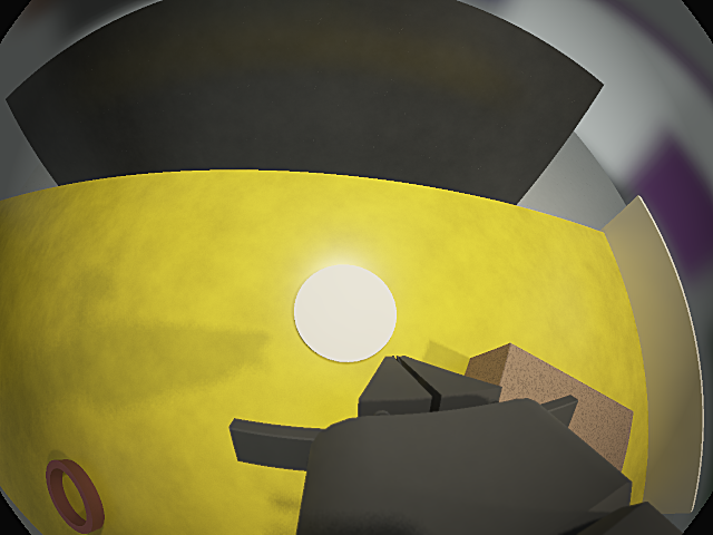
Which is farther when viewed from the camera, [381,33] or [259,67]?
[259,67]

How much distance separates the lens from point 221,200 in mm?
312

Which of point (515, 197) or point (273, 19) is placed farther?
point (515, 197)

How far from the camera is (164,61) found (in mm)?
364

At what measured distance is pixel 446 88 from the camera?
48.2cm

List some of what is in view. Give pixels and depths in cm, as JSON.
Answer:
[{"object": "coaster", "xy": [344, 313], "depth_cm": 25.9}]

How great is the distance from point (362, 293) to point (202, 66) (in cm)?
62.8

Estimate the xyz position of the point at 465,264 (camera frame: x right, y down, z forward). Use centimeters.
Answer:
(13.8, -0.4, 31.3)

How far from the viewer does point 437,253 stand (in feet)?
1.032

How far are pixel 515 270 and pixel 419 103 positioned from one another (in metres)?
0.450

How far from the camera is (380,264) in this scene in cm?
29.6

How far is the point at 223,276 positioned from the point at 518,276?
1.234 feet

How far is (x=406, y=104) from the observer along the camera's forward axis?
53.2 cm

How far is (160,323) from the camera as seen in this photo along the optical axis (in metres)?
0.225

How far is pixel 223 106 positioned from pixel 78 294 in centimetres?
53.9

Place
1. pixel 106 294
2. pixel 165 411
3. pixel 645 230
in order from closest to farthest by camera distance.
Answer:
pixel 165 411, pixel 106 294, pixel 645 230

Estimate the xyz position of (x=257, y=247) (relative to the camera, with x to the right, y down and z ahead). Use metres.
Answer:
(-0.113, -0.022, 0.285)

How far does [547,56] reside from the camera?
0.343 m
